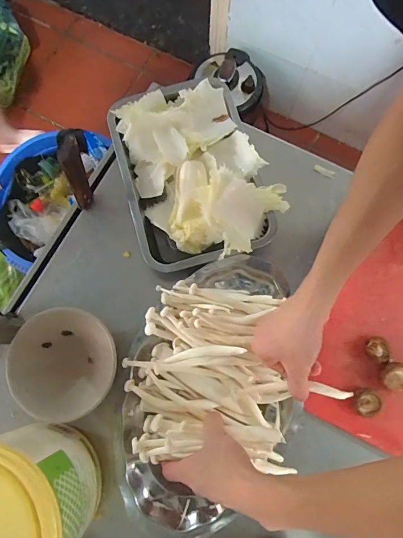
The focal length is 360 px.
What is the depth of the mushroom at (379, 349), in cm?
50.2
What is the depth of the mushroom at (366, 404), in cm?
48.7
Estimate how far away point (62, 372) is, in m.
0.476
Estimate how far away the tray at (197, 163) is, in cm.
56.9
